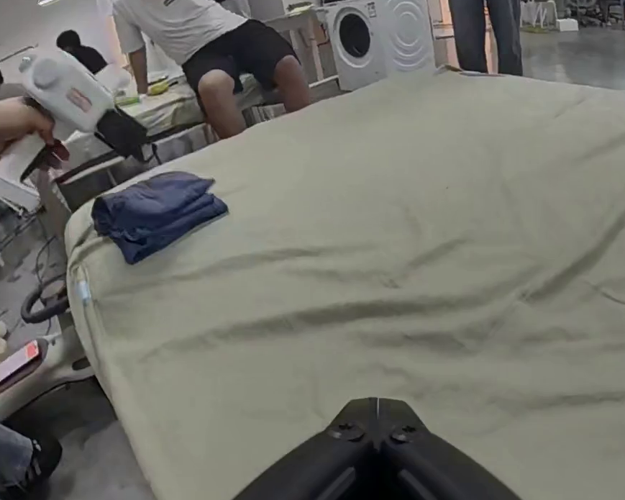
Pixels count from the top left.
Q1. What's the distance to the surface at (185, 447) from the camera position?
A. 15.1 centimetres
B. 56.9 centimetres
C. 110.6 centimetres
D. 29.3 centimetres
A1. D

Q2. Which is closest to the camera between the surface at (559, 56) and the surface at (113, 297)?
A. the surface at (559, 56)
B. the surface at (113, 297)
A2. B

Q3. The surface at (144, 52) — depth?
A. 69.5 centimetres
B. 176.9 centimetres
C. 110.9 centimetres
A3. B

Q4. Is the surface at (181, 496) nearer the camera than the surface at (477, 198), or is it the reverse?
A. the surface at (477, 198)
B. the surface at (181, 496)
A4. B

Q5. What's the range from the camera to the surface at (188, 32)?
A. 83.5 centimetres
B. 162.1 centimetres
A5. B

